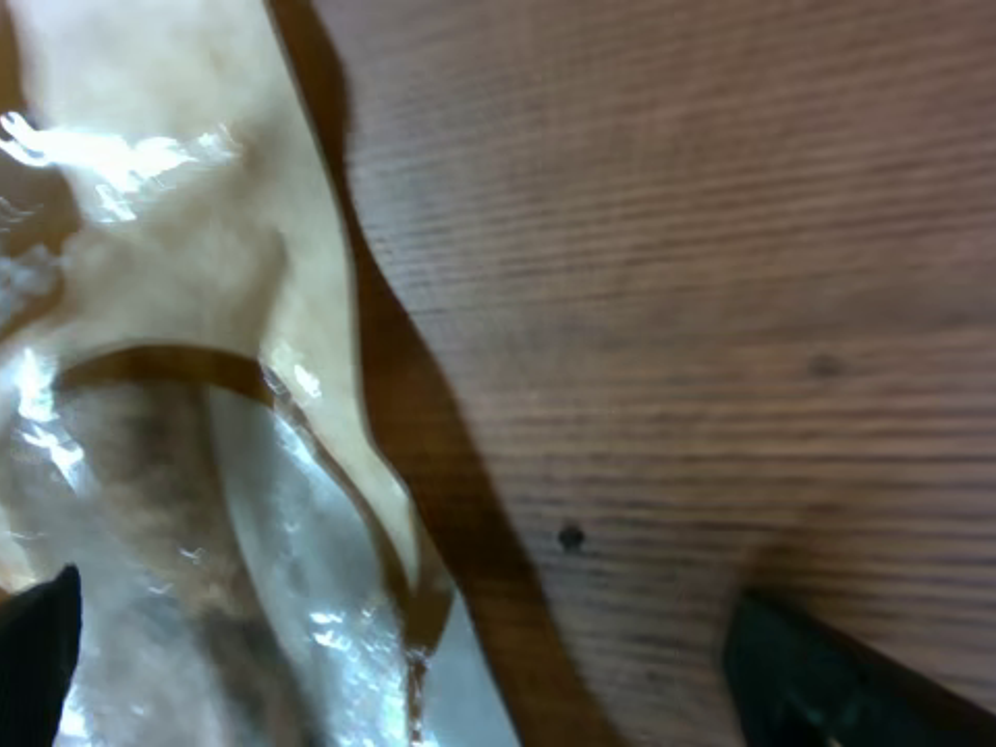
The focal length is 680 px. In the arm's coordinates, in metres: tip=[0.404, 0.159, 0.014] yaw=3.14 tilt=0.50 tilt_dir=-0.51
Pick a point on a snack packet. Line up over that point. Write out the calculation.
Snack packet: at (73, 283)
Going straight down, the gripper lands at: (467, 544)
Gap right in the picture ≈ -0.087 m
Gap up in the picture ≈ 0.043 m
Picture right, in the arm's axes = (cos(yaw), sin(yaw)) = (cos(3.14), sin(3.14)) = (-1.000, 0.002)
Picture up, in the arm's axes = (-sin(yaw), cos(yaw)) = (-0.002, -1.000)
Move = gap right × picture right + gap up × picture up = -0.087 × (-1.000, 0.002) + 0.043 × (-0.002, -1.000) = (0.087, -0.043) m
New position = tip + move = (0.404, 0.159) + (0.087, -0.043) = (0.491, 0.116) m
Length of the move = √(0.087² + (-0.043)²) = 0.097 m
Lined up to begin with (within 0.02 m)? 0.097 ≥ 0.02, so no
